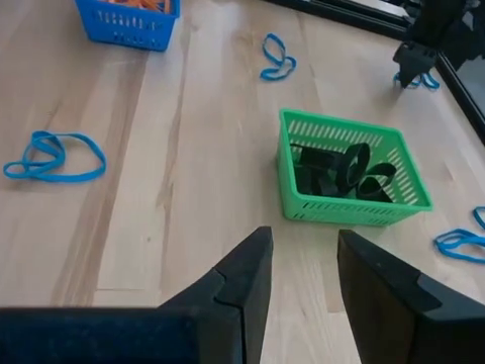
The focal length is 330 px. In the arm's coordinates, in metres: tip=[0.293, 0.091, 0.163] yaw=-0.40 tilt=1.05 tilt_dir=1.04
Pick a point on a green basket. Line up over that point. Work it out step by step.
Green basket: pixel (313, 130)
Where the gripper would land: (234, 352)
Gap right in the image ≈ 0.064 m
Gap up in the image ≈ 0.219 m
Image right, in the arm's axes = (cos(yaw), sin(yaw)) = (cos(-0.40), sin(-0.40)) = (0.921, -0.389)
Image up, in the arm's axes = (-sin(yaw), cos(yaw)) = (0.389, 0.921)
Move = gap right * image right + gap up * image up = 0.064 * (0.921, -0.389) + 0.219 * (0.389, 0.921) = (0.144, 0.177) m
Goal = tip + move = (0.293, 0.091) + (0.144, 0.177) = (0.437, 0.268) m
Length of the move = sqrt(0.144^2 + 0.177^2) = 0.228 m
Already lined up (within 0.02 m)? 0.228 >= 0.02, so no
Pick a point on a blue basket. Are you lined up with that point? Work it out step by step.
Blue basket: pixel (118, 24)
Where the gripper would land: (234, 352)
Gap right in the image ≈ -0.172 m
Gap up in the image ≈ 0.325 m
Image right, in the arm's axes = (cos(yaw), sin(yaw)) = (cos(-0.40), sin(-0.40)) = (0.921, -0.389)
Image up, in the arm's axes = (-sin(yaw), cos(yaw)) = (0.389, 0.921)
Move = gap right * image right + gap up * image up = -0.172 * (0.921, -0.389) + 0.325 * (0.389, 0.921) = (-0.032, 0.366) m
Goal = tip + move = (0.293, 0.091) + (-0.032, 0.366) = (0.261, 0.457) m
Length of the move = sqrt((-0.032)^2 + 0.366^2) = 0.367 m
Lined up (within 0.02 m)? 0.367 >= 0.02, so no
